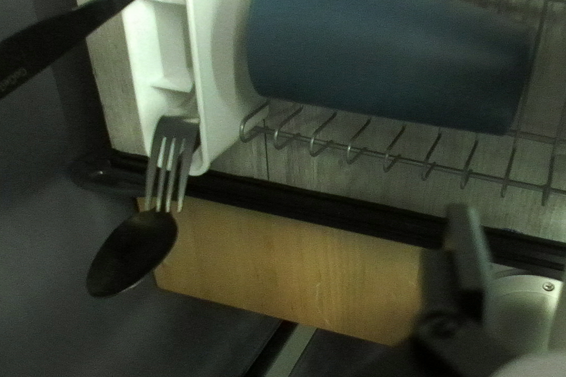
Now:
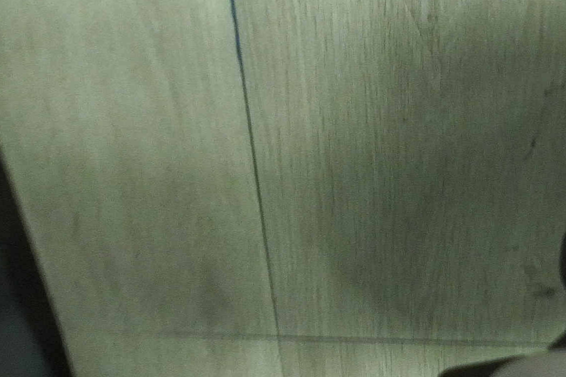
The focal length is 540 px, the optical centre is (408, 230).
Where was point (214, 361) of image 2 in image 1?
out of view
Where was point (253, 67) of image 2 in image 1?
out of view
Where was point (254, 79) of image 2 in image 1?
out of view
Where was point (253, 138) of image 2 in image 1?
out of view
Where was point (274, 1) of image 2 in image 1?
out of view
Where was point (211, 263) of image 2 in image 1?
out of view
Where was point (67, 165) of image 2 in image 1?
out of view
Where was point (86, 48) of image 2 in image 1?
out of view
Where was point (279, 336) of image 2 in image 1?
out of view
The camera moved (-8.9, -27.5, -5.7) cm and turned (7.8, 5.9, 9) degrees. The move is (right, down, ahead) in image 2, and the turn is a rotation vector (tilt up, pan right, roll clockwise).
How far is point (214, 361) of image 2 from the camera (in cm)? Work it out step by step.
In image 1: out of view, so can't triangulate
Depth by eye ≈ 41.3 cm
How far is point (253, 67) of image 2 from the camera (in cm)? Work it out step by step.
In image 1: out of view, so can't triangulate
Depth by eye ≈ 32.0 cm
